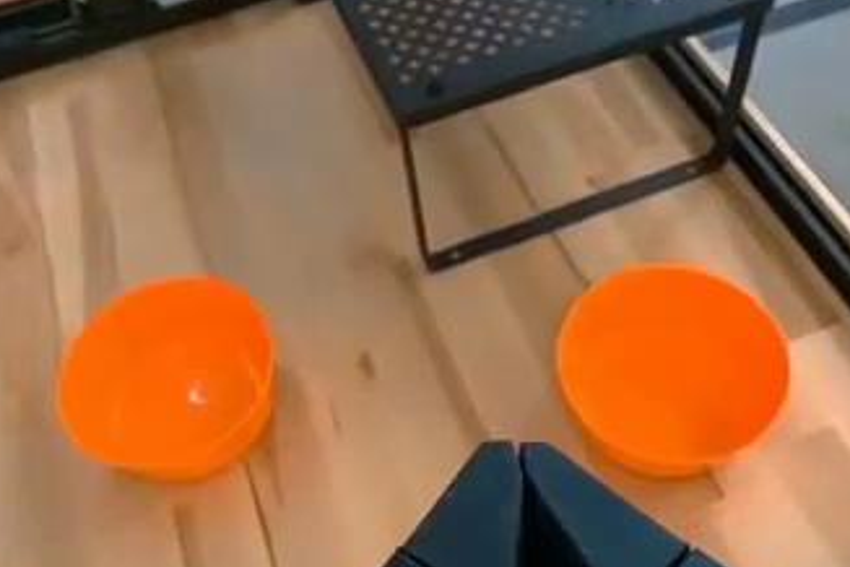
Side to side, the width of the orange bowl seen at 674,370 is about 11 cm.
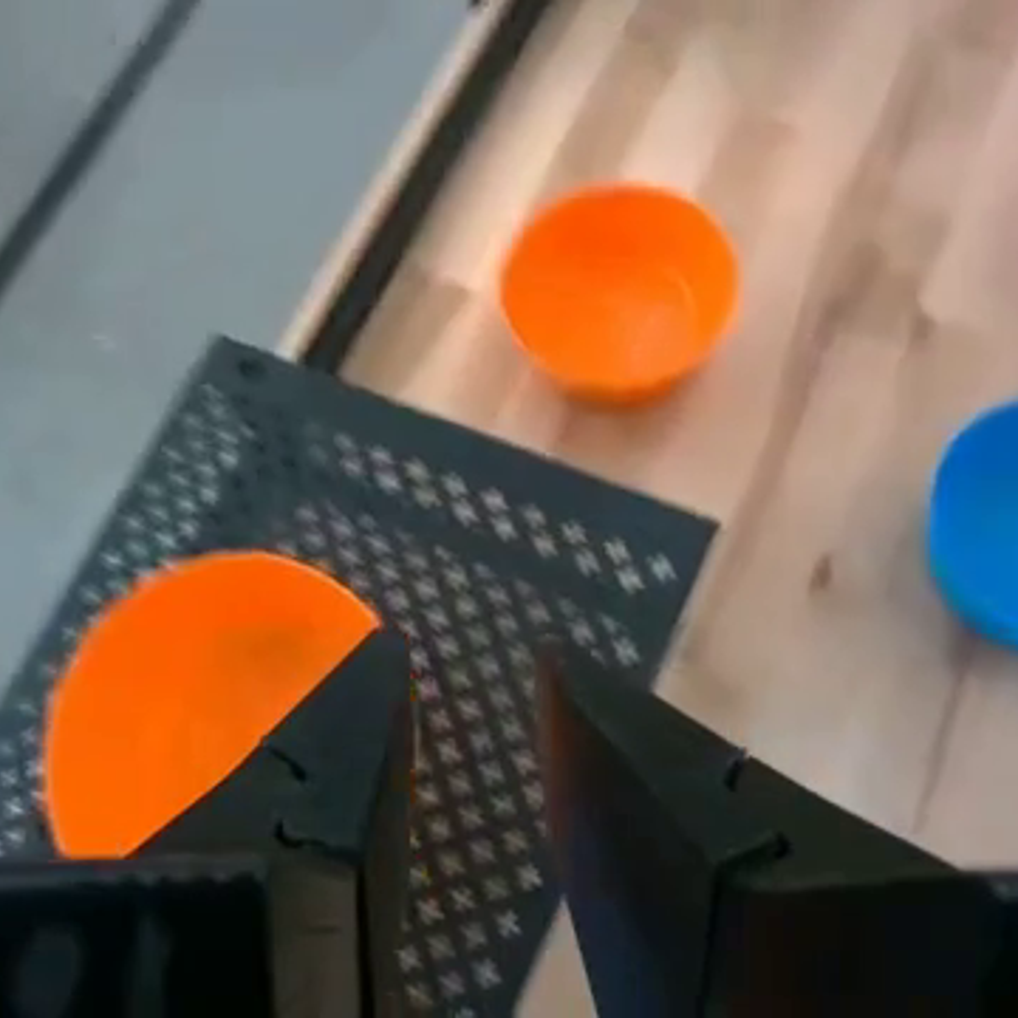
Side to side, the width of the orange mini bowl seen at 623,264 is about 11 cm.
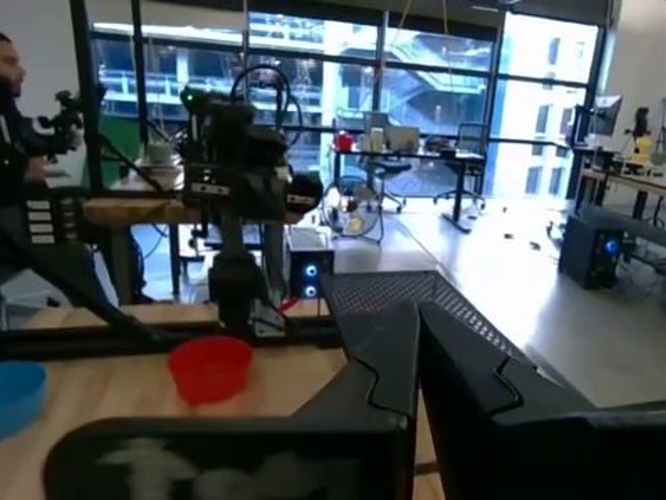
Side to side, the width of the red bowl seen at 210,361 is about 11 cm.
